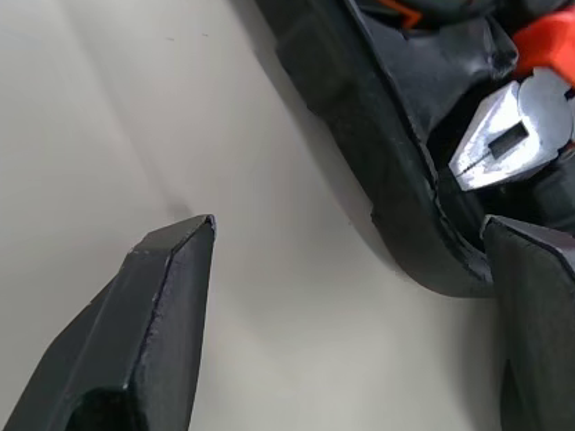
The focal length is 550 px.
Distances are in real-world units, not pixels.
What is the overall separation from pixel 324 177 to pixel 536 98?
0.056 metres

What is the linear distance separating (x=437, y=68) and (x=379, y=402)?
0.255ft

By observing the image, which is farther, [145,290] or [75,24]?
[75,24]

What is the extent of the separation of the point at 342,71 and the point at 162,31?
0.136ft

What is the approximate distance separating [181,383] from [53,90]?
65mm

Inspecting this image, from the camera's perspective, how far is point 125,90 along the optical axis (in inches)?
4.49

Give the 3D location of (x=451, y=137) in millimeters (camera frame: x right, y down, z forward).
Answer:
(38, -18, 124)

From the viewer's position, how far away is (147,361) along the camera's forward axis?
6.4 centimetres

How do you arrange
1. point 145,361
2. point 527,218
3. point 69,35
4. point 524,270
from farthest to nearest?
1. point 527,218
2. point 69,35
3. point 524,270
4. point 145,361

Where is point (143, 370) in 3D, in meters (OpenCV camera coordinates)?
(-0.016, 0.018, 0.063)

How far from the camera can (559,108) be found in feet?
0.441

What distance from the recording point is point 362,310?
12.9 cm

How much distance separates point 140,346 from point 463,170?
0.081m

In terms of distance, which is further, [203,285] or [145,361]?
[203,285]

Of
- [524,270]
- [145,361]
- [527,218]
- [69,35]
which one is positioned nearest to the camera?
[145,361]

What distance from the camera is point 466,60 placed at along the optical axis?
125mm

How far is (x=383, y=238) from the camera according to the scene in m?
0.133

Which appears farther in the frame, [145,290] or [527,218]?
[527,218]

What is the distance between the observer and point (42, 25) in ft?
0.362

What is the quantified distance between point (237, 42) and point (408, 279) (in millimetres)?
72

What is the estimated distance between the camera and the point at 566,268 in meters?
0.073

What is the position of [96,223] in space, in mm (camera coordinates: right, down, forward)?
(-37, 1, 106)

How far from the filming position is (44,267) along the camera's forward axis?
10.1 centimetres
